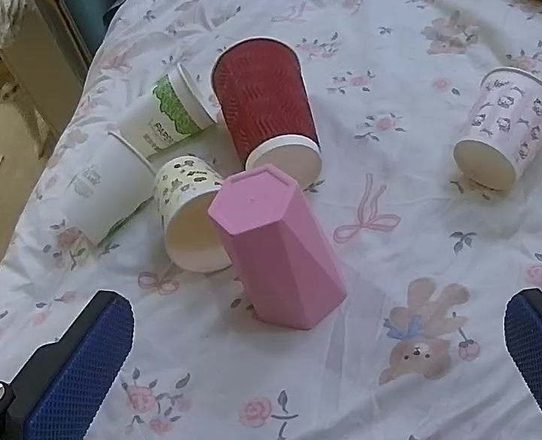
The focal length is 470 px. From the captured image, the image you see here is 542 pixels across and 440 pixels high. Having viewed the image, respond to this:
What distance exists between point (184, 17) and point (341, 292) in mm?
498

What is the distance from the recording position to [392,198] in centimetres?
34.1

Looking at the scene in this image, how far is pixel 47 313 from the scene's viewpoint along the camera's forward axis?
0.354m

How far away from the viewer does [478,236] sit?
298mm

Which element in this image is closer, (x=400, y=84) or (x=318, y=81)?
(x=400, y=84)

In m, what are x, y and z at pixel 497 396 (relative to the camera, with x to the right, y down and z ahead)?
(0.121, 0.102, 0.222)

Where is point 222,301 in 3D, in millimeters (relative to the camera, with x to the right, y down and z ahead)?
(-35, 58, 327)

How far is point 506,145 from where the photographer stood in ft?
0.918

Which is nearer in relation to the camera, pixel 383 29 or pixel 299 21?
pixel 383 29

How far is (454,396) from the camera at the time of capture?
23.1cm

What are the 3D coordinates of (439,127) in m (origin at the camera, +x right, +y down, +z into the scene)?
(0.143, -0.077, 0.370)

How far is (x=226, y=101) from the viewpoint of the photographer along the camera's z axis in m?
0.385

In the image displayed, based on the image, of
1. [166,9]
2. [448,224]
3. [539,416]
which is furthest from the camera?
[166,9]

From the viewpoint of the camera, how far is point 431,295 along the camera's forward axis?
280 millimetres

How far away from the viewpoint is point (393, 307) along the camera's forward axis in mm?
284

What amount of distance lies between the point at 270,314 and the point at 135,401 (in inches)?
4.34

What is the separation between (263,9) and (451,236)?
428 mm

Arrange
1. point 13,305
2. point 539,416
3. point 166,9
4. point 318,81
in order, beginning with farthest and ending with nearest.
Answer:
point 166,9
point 318,81
point 13,305
point 539,416

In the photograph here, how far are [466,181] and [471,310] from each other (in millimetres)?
110

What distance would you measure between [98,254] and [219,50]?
0.289 meters

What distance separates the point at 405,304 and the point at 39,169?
1414mm

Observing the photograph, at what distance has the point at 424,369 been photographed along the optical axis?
24.8cm
